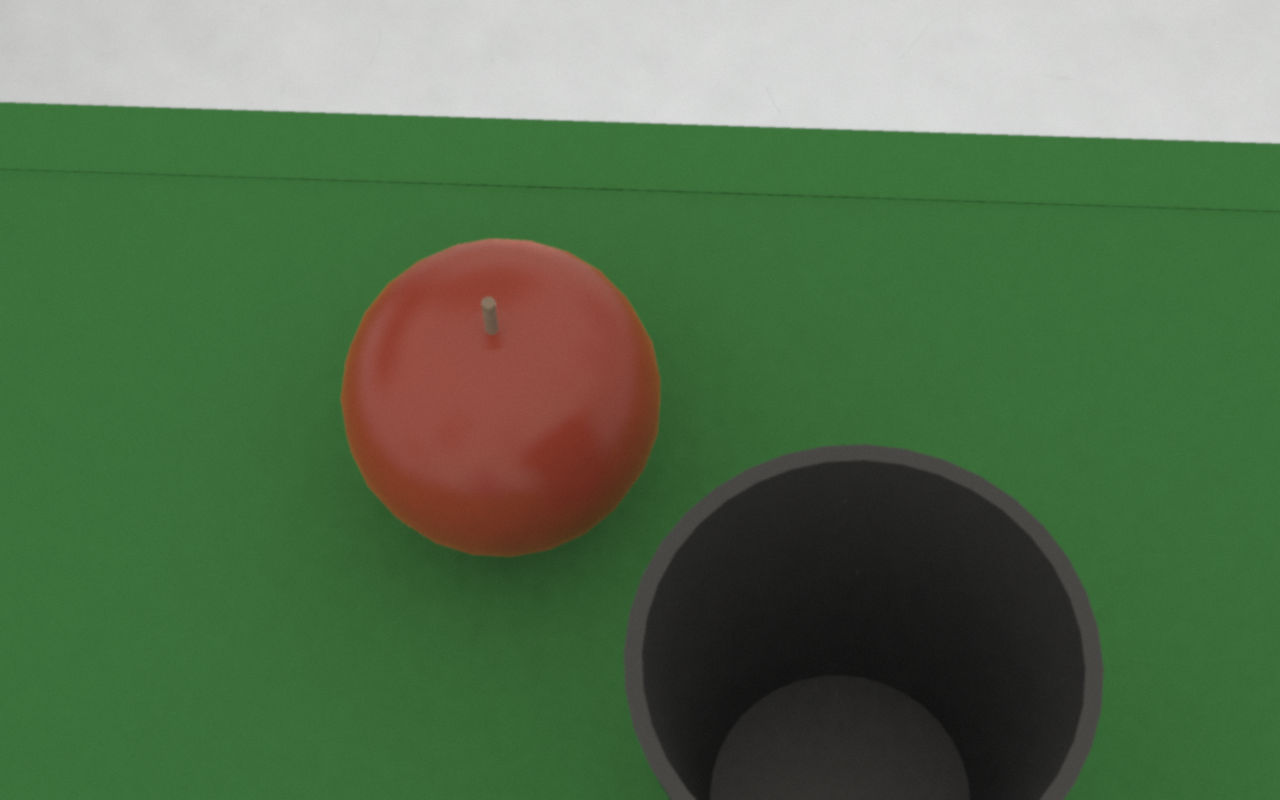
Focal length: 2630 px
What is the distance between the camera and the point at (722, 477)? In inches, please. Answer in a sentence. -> The camera sees the point at (722, 477) at a depth of 21.0 in.
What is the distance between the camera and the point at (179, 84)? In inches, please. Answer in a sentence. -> The distance between the lens and the point at (179, 84) is 78.5 in.
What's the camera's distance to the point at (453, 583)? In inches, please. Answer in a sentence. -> From the viewpoint of this photo, the point at (453, 583) is 20.6 in away.
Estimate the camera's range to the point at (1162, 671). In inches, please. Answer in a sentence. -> The point at (1162, 671) appears at a camera distance of 20.2 in.
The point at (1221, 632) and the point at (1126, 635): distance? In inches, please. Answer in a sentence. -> A straight line from the point at (1221, 632) to the point at (1126, 635) would be 0.7 in long.
